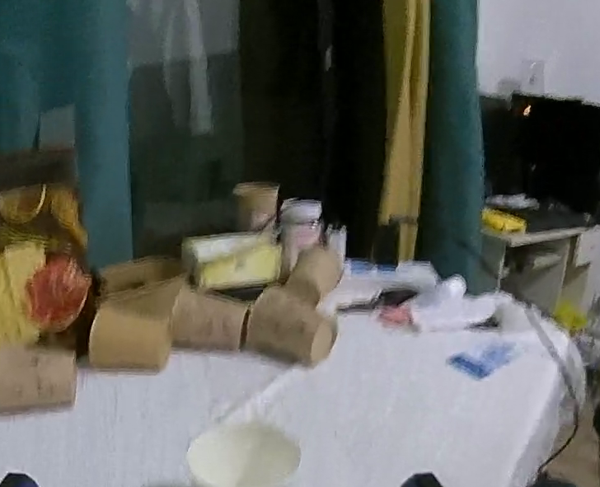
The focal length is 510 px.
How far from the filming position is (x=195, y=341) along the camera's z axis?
1.904 feet

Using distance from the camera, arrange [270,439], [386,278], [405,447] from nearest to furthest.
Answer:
1. [270,439]
2. [405,447]
3. [386,278]

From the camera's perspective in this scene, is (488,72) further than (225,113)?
Yes

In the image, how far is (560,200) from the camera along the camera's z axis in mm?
1809

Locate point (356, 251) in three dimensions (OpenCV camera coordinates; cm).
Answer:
(15.2, 2.0, 136.3)

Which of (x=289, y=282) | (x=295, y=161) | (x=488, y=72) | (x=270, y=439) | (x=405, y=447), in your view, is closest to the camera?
(x=270, y=439)

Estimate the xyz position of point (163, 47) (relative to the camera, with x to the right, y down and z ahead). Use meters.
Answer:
(-0.390, -0.617, 1.442)

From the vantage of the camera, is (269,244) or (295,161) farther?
(295,161)

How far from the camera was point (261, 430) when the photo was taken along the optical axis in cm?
31.7

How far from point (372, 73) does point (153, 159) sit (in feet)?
2.188

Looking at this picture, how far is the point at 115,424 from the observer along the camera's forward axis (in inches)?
17.15

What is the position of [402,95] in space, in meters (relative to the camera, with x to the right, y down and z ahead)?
(0.251, -0.358, 1.170)

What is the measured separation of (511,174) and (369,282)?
4.459 ft

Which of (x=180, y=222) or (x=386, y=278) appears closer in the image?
(x=386, y=278)

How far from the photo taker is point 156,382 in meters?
0.514

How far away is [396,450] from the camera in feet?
1.377

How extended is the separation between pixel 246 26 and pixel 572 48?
4.759 feet

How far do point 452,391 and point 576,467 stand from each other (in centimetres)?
134.4

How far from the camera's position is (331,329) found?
571 millimetres

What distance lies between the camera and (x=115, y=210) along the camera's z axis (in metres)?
0.685

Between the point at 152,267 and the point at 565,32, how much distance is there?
6.846ft

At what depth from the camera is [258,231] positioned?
32.68 inches

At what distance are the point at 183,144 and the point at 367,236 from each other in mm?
631
